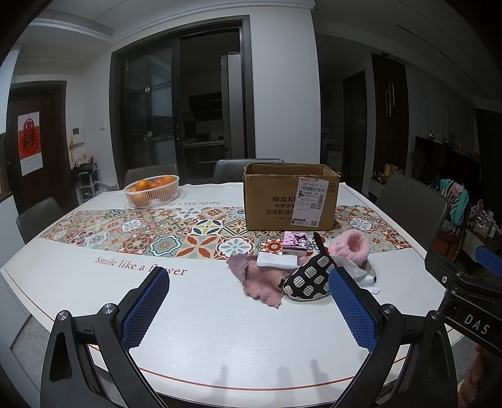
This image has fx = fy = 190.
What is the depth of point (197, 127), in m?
3.58
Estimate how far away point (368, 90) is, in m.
1.98
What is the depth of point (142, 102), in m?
1.54
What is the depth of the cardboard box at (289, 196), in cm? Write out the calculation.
Physical span ≈ 22.7 cm
Endpoints: (244, 196), (337, 197)
Apparent span = √((337 − 244)² + (197 − 196)²) = 93 px
Distance = focal length × physical span ÷ apparent span = 190 × 22.7 ÷ 93 = 46.4 cm
